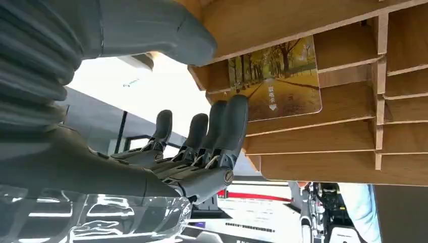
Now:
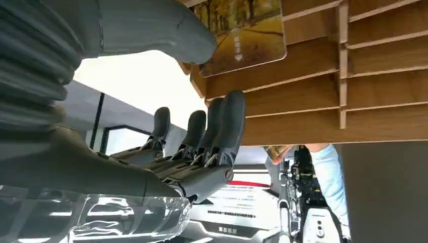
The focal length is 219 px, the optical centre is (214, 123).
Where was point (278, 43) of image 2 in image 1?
[314, 96]
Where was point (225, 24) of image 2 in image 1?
[259, 73]
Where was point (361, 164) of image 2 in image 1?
[396, 200]
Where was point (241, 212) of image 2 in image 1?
[260, 226]
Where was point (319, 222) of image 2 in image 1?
out of view
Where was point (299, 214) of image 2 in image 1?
[321, 231]
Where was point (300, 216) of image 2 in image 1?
[323, 235]
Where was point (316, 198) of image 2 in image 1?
[341, 216]
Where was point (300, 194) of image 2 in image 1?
[322, 210]
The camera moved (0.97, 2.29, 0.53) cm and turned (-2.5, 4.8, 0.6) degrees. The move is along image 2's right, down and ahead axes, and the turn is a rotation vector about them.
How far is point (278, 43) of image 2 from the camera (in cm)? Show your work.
Same point in image 1: (314, 96)
Lens distortion: small
With the camera's turn undone = (314, 96) rotated by (2.5, -4.8, -0.6) degrees = (293, 86)
Parallax in y = 86 - 43 = 43 px
Pixels from centre = 86 - 123 = -37 px
Depth = (focal length × move down - pixels from centre × move ahead) / parallax = (219 × 2.29 - (-37) × 0.53) / 43 = (501.51 - (-19.61)) / 43 = 521.12 / 43 = 12.1 cm
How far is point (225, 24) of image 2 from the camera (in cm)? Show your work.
Same point in image 1: (259, 73)
Lens distortion: small
With the camera's turn undone = (259, 73) rotated by (2.5, -4.8, -0.6) degrees = (240, 63)
Parallax in y = 63 - 24 = 39 px
Pixels from centre = 63 - 123 = -60 px
Depth = (focal length × move down - pixels from centre × move ahead) / parallax = (219 × 2.29 - (-60) × 0.53) / 39 = (501.51 - (-31.8)) / 39 = 533.31 / 39 = 13.7 cm
